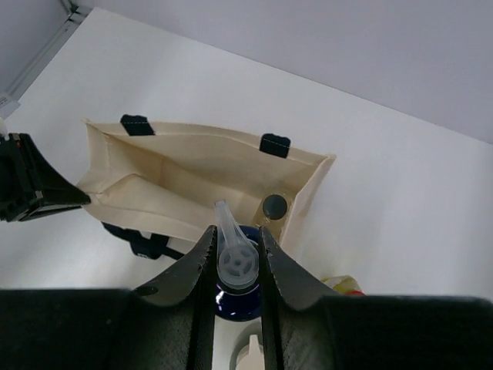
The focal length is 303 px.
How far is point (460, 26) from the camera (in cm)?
48.7
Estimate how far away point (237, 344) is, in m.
0.109
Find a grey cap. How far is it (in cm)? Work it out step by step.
Position in the image: (274, 206)
Endpoints: (274, 194), (274, 220)
Apparent span = 220 - 194 = 26 px
Physical span ≈ 3.7 cm
Depth = focal length · physical span / apparent span = 303 · 3.7 / 26 = 43.1 cm
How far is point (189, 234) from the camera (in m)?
0.392
